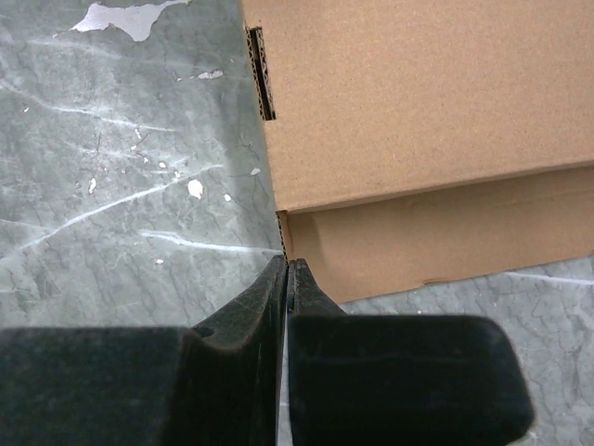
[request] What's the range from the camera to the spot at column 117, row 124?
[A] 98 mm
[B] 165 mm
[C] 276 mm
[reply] [B]
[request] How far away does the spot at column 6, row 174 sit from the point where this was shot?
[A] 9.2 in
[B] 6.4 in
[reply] [B]
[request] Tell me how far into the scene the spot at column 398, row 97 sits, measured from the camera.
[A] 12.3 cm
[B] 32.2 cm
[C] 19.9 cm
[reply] [A]
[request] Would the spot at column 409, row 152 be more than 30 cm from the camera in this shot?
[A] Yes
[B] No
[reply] [B]
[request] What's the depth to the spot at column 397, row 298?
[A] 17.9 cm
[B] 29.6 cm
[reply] [A]
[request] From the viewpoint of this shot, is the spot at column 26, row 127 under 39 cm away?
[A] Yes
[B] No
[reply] [A]
